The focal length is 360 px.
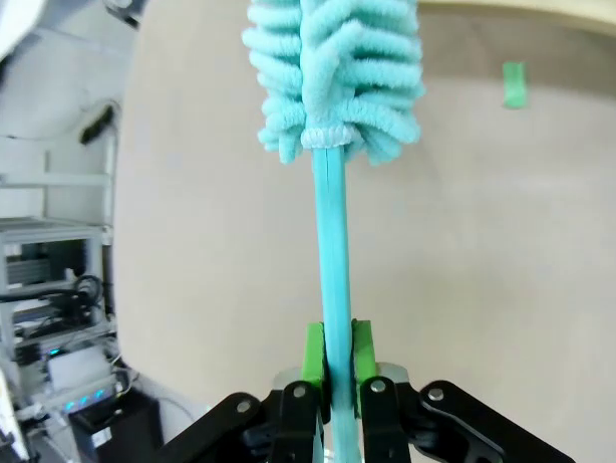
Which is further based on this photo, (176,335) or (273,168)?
(176,335)

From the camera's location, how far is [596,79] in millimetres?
238

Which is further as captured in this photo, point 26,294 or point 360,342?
point 26,294

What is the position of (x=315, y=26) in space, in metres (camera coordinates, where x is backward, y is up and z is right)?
(-0.110, 0.069, 0.002)

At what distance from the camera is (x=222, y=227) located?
0.414 meters

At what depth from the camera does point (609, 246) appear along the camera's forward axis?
0.246 m

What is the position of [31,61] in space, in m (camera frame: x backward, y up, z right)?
(-2.448, 1.614, -2.614)

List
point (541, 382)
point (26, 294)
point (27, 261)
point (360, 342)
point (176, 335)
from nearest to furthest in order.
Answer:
1. point (360, 342)
2. point (541, 382)
3. point (176, 335)
4. point (26, 294)
5. point (27, 261)

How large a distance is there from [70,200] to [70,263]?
0.651 meters

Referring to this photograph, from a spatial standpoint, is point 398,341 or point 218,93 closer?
point 398,341

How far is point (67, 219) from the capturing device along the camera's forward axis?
2.048 m

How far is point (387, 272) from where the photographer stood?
0.337m

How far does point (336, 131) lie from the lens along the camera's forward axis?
0.393 ft

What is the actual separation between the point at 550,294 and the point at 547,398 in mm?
106

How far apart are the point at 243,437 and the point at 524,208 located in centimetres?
29.0

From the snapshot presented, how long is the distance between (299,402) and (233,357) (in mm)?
344

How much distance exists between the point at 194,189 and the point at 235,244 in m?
0.090

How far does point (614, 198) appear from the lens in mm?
241

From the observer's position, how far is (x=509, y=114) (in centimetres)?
28.0

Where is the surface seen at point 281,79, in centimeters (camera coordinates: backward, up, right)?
(-12.3, 5.4, -1.0)

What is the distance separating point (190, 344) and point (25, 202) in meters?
2.719

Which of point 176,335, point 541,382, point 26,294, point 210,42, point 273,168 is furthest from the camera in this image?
point 26,294

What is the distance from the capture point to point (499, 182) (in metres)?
0.289
